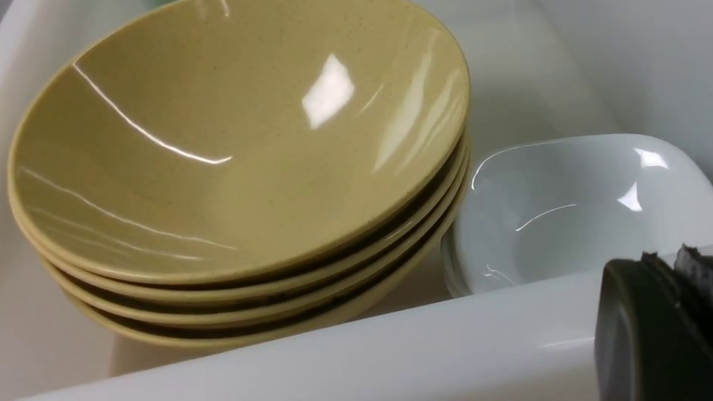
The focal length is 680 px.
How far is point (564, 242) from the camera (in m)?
0.334
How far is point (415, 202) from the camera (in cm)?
29.4
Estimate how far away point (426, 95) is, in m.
0.366
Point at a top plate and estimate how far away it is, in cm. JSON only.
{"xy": [245, 126], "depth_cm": 42.2}
